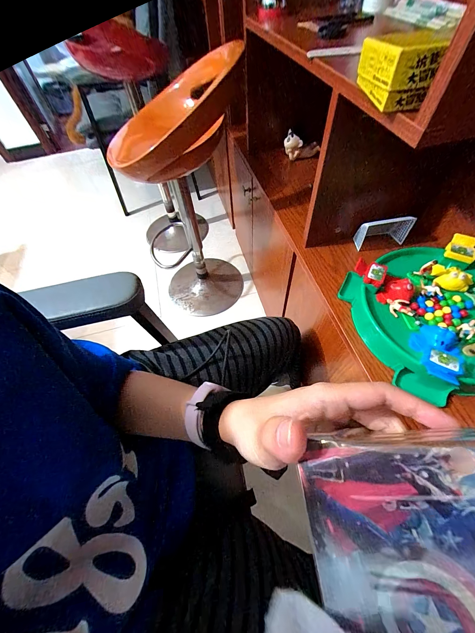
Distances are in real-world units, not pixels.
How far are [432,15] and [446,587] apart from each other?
80.9 cm

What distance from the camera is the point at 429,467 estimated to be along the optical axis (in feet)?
0.314

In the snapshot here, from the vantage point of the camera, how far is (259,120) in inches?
31.12

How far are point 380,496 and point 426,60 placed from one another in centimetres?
37.7

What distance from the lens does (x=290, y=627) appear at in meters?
0.097

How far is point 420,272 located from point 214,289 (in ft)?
2.802

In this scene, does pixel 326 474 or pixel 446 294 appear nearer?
pixel 326 474

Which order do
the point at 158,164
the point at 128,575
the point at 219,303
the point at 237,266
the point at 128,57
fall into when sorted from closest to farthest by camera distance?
the point at 128,575 < the point at 158,164 < the point at 128,57 < the point at 219,303 < the point at 237,266

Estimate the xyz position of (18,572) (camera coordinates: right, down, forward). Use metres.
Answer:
(-0.148, 0.172, 0.167)

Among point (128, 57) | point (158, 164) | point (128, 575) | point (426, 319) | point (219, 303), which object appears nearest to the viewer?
point (128, 575)

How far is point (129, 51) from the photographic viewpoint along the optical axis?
0.689 metres

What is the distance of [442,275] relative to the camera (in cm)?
48.7

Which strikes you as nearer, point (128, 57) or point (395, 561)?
point (395, 561)

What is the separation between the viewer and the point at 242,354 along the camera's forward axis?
483 millimetres

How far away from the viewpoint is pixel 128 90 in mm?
1217

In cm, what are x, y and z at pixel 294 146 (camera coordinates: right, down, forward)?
(18.4, -54.3, 79.6)

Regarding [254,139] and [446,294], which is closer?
[446,294]

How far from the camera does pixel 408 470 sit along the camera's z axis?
0.323 feet

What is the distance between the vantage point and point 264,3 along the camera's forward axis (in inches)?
21.58

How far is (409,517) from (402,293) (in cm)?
46.4

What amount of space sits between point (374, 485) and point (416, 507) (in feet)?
0.046

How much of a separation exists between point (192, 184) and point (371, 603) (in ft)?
6.182

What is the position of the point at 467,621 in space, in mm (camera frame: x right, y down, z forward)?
(73, 97, 79)
